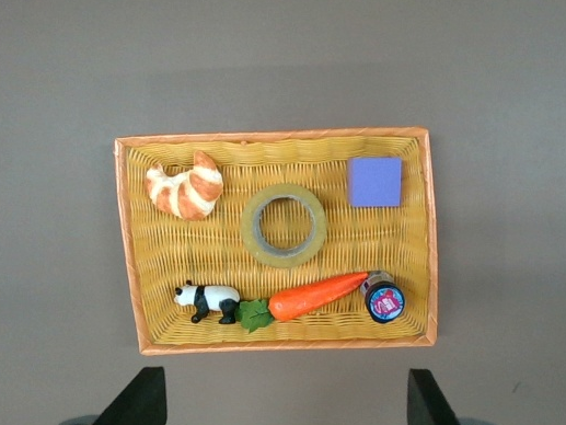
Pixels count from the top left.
How far is the point at x=296, y=32 from where the picture was taken? No need to be exact. -> 59 centimetres.
Distance of the point at x=251, y=232 from the lens? No need to be exact. -> 55 centimetres.
need distance the point at x=198, y=36 to the point at x=416, y=182
No need to be exact. -> 35 centimetres.
Tell me how far it is between the point at x=251, y=232 and the point at x=296, y=32. No need to be exact. -> 28 centimetres.
Say the depth of the point at x=360, y=359. No need to be exact. -> 61 centimetres.
Is the point at x=198, y=36 more than 84 centimetres from where the picture was taken? (Y/N) -> N.
